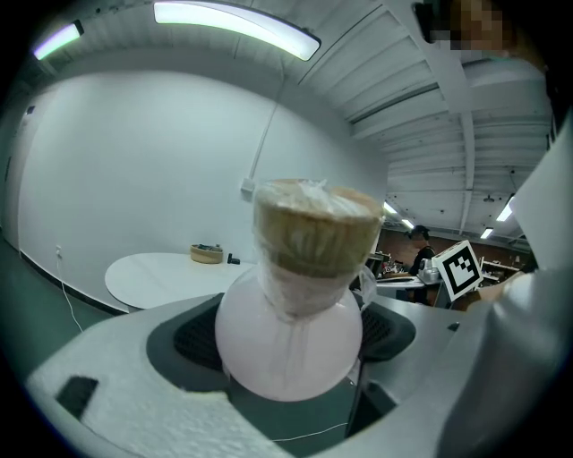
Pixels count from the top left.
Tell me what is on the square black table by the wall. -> The table by the wall is actually white with a rounded top, and a round tan object sits on it.
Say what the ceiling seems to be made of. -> The ceiling seems to be made of ridged metal panels.
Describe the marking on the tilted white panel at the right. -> A black-and-white square fiducial pattern
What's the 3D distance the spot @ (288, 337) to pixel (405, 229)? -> The distance is about 5669 millimetres.
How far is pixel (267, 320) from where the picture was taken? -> Roughly 61 millimetres.
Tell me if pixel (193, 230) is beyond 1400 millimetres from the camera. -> no
